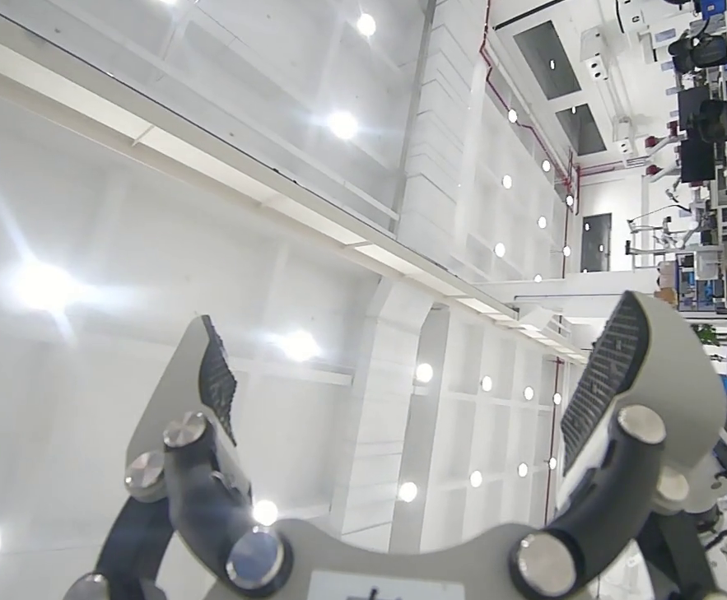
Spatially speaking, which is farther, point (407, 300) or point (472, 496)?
point (472, 496)

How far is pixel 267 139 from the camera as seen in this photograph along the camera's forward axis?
139.23 inches

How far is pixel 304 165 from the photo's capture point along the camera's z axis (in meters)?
3.805

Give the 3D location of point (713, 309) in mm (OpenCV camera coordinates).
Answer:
(4603, 121, 4690)

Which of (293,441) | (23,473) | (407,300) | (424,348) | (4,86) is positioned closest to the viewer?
(4,86)

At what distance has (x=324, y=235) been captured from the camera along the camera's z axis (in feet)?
11.584

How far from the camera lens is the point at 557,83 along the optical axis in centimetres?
639.8

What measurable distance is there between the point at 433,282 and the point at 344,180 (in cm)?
142.6

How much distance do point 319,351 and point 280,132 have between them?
6.960ft

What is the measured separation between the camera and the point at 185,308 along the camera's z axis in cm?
316.4

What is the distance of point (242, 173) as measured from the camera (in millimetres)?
2665

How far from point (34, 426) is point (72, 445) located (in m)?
0.260

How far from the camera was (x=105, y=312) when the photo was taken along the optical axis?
2.762m

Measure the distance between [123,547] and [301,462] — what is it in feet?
13.211

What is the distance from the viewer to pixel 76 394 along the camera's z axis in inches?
105.96

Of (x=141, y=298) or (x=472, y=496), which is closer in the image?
(x=141, y=298)

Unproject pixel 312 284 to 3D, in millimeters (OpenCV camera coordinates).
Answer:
(-443, -155, 3967)

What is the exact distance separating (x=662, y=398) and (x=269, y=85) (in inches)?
161.90

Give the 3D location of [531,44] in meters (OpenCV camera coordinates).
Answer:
(2.748, -4.117, 5.993)

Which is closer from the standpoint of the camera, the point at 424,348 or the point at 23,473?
the point at 23,473

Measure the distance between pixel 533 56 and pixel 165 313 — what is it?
263.25 inches

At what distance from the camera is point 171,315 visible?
3.085 m

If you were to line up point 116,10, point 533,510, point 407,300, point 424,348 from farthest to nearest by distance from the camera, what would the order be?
point 533,510 → point 424,348 → point 407,300 → point 116,10
